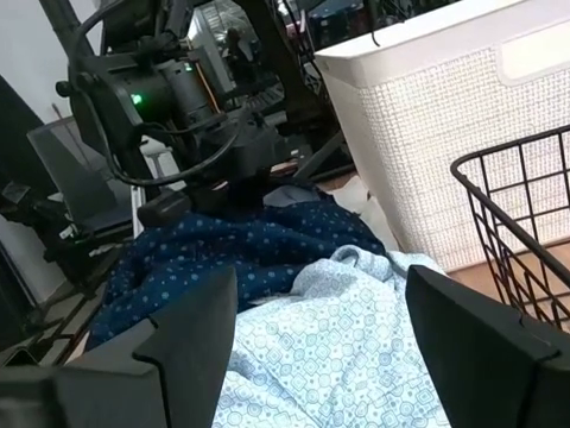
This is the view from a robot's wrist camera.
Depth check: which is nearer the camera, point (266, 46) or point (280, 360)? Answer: Point (280, 360) sits closer.
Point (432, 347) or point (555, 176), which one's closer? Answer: Going with point (432, 347).
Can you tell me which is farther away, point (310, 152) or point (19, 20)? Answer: Point (19, 20) is the farther one.
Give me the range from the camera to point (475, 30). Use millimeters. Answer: Roughly 269 millimeters.
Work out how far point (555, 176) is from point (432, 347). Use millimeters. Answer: roughly 298 millimeters
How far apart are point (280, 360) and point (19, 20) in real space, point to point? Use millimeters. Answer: Around 3660 millimeters.
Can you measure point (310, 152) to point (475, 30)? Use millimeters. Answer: Looks like 495 millimeters.
